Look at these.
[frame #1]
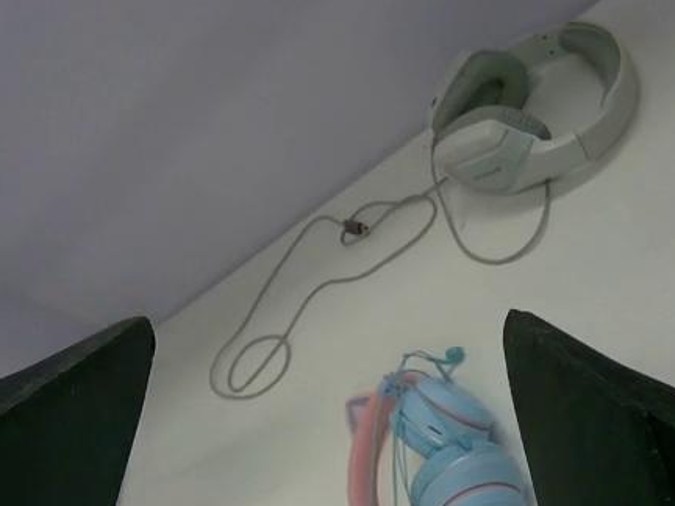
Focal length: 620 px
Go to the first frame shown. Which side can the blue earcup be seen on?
right
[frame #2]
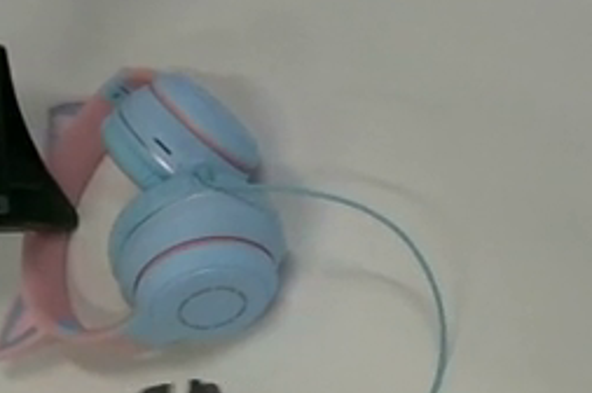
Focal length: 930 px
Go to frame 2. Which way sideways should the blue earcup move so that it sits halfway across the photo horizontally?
right
